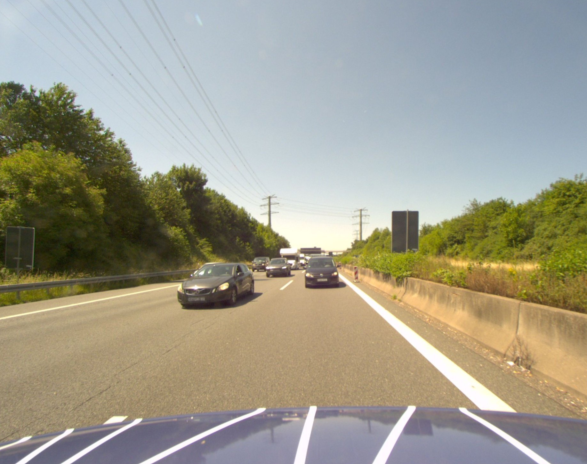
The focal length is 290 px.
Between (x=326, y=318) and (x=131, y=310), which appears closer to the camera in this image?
(x=326, y=318)

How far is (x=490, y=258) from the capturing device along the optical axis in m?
40.2

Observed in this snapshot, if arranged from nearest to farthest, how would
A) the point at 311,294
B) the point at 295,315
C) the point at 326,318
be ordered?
the point at 326,318 < the point at 295,315 < the point at 311,294

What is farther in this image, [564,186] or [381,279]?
[564,186]

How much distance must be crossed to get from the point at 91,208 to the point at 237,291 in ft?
54.0

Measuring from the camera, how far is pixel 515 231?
36.2m

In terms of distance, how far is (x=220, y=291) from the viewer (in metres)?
9.47

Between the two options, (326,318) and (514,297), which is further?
(326,318)

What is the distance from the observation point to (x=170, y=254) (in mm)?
33863

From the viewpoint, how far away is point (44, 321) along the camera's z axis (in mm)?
8965

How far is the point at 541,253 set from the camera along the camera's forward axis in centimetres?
3054

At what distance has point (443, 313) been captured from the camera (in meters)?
6.14

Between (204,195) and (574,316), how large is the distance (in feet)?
176

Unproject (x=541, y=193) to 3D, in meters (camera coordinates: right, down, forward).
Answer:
(39.70, -6.12, 44.48)

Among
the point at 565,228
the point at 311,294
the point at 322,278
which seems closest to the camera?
the point at 311,294

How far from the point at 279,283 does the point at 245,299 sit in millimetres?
7535

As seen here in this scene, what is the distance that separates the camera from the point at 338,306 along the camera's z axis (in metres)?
9.49

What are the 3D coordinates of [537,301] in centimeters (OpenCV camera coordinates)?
(344, 97, 377)

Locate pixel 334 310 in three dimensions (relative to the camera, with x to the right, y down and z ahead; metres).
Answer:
(1.32, 2.49, 8.92)

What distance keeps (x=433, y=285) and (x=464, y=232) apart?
5511cm

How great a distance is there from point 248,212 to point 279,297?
220 feet

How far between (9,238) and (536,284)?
20421 millimetres

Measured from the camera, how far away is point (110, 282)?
732 inches
